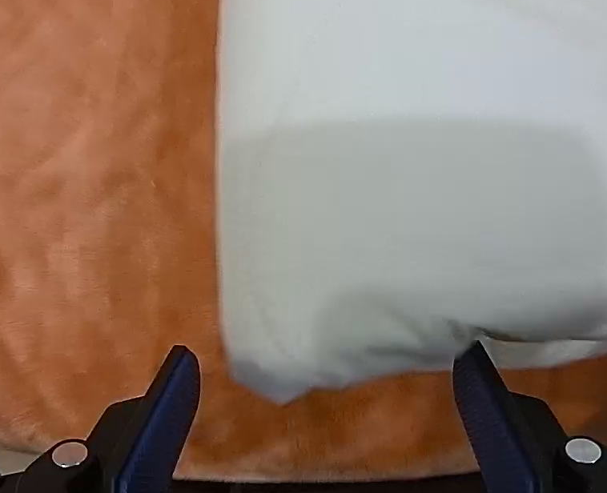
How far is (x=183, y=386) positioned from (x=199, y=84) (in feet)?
0.452

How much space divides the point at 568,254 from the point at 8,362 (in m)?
0.187

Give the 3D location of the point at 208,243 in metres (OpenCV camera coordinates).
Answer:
(-0.035, -0.001, 0.180)

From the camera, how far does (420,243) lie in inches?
3.99

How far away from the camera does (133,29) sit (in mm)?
209

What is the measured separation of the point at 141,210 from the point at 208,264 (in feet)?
0.111

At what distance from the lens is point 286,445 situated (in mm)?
170

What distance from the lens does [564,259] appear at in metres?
0.098

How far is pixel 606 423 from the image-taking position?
0.175 m

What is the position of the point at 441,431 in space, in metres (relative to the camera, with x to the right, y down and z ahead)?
(0.051, 0.070, 0.173)

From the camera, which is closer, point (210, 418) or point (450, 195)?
point (450, 195)

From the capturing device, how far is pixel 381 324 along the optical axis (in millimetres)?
106

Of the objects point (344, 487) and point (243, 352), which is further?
point (344, 487)

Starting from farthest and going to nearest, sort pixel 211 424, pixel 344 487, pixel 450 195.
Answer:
pixel 344 487, pixel 211 424, pixel 450 195

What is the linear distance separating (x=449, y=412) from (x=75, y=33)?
0.774 ft

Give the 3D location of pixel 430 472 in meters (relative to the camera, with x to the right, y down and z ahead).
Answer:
(0.049, 0.089, 0.177)

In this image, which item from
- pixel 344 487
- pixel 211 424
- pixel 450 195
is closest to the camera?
pixel 450 195

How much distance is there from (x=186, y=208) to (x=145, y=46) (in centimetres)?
8.4

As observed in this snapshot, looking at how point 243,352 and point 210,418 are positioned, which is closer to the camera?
point 243,352

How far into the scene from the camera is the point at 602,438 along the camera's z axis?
17.5 cm

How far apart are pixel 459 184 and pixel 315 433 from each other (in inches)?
4.36

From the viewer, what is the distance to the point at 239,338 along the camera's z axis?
0.384 ft

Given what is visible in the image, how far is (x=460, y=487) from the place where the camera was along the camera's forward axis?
0.620 feet
